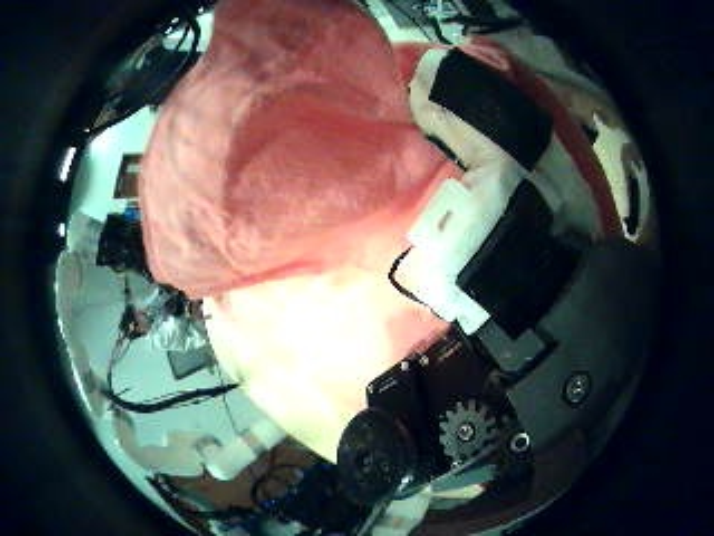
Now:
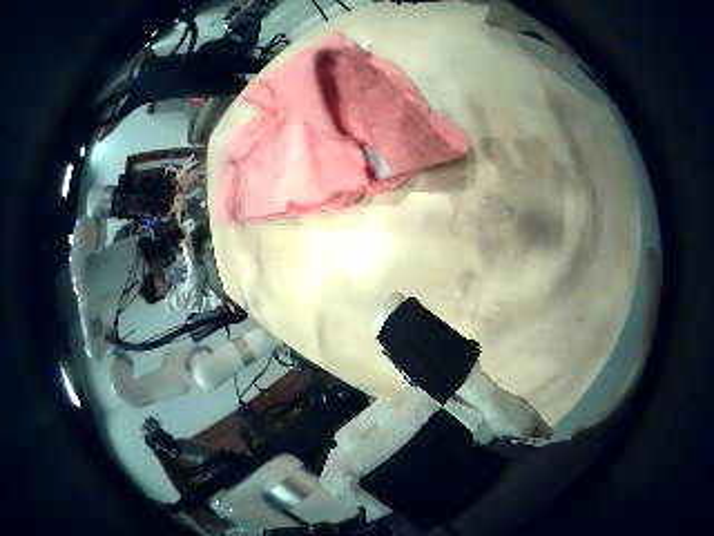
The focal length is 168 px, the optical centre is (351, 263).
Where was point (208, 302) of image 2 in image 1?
[192, 342]
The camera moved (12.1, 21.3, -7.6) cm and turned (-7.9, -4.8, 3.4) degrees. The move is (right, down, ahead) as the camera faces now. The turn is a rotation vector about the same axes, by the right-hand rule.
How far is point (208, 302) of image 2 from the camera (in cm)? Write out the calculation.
Match in image 1: (192, 342)
Lens distortion: too large to triangulate
Estimated depth ≈ 124.1 cm
